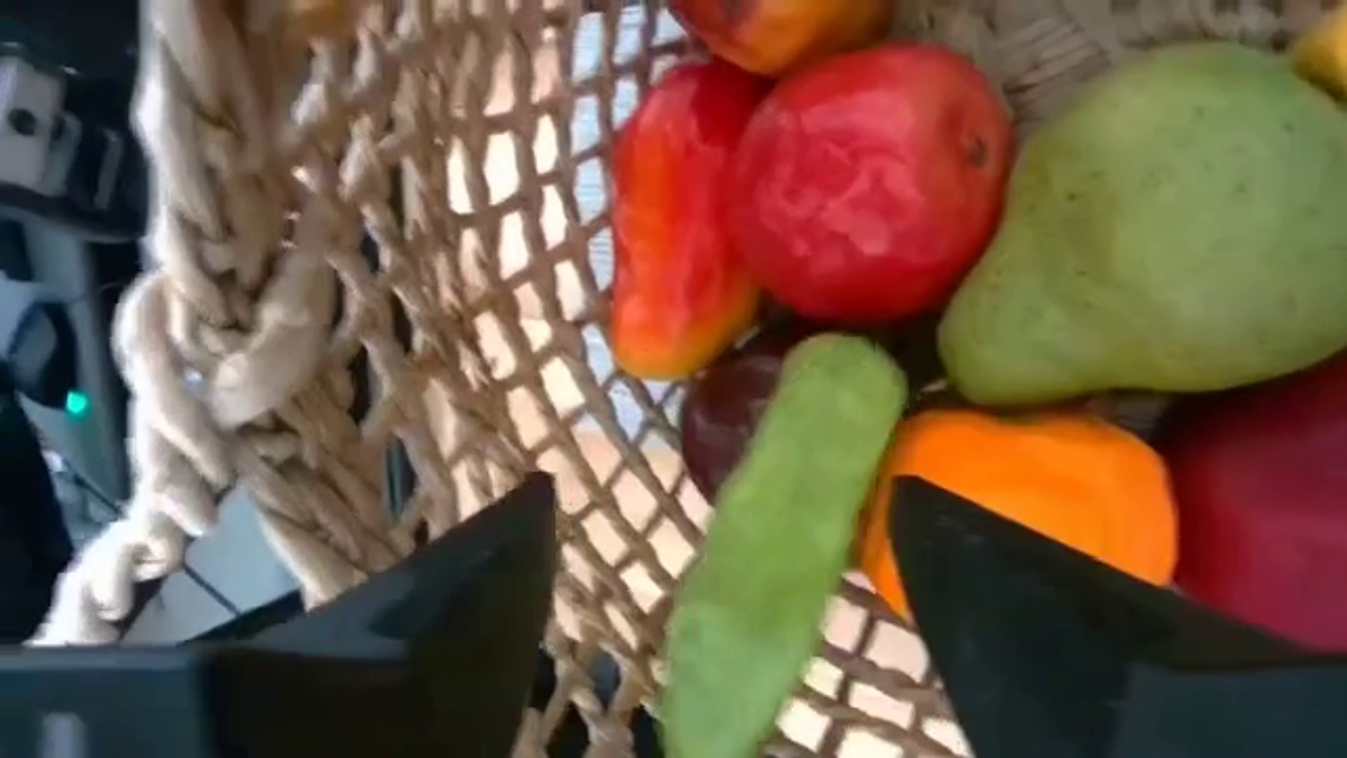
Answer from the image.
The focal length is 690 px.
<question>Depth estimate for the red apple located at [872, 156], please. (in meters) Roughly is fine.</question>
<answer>0.17</answer>
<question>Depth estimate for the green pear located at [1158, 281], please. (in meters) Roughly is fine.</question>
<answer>0.14</answer>
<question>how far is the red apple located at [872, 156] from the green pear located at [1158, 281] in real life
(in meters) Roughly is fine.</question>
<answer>0.07</answer>
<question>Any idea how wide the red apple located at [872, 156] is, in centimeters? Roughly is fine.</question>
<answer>7</answer>
